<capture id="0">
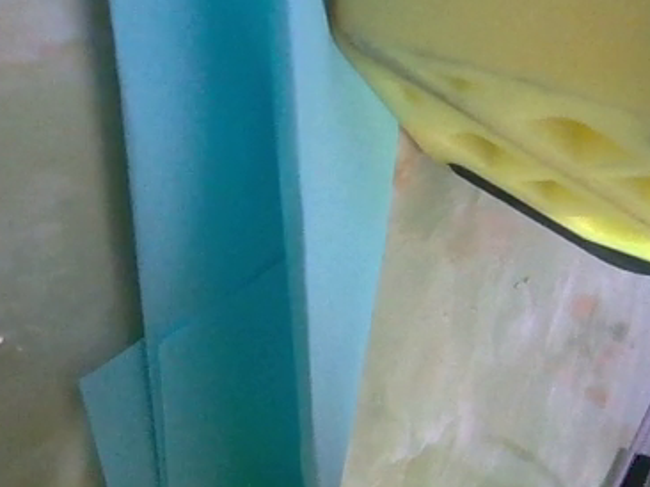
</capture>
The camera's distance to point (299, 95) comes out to 0.073 metres.
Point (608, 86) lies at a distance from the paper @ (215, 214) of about 0.038 metres.
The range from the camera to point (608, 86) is 0.061 metres.
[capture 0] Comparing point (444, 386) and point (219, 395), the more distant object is point (444, 386).
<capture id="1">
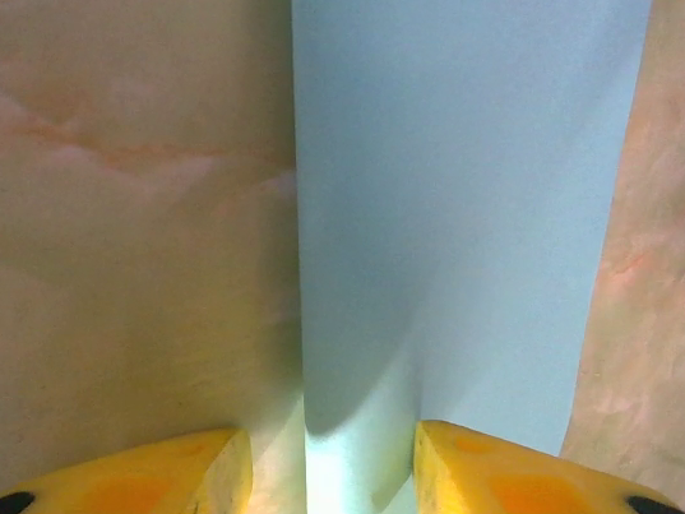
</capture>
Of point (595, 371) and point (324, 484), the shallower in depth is point (324, 484).
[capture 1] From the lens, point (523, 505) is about 0.070 metres away.
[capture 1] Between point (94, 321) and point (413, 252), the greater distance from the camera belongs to point (413, 252).
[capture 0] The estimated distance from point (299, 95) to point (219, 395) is 0.033 metres.
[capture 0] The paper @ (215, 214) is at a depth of 0.070 metres.
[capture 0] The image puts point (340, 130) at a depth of 0.082 metres.
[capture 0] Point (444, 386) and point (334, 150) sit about 0.070 metres from each other.
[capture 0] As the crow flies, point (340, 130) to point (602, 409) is 0.251 metres.
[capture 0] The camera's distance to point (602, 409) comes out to 0.289 metres.
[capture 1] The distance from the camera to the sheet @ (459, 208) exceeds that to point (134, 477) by 0.030 metres.
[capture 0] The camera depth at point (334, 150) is 0.081 metres.
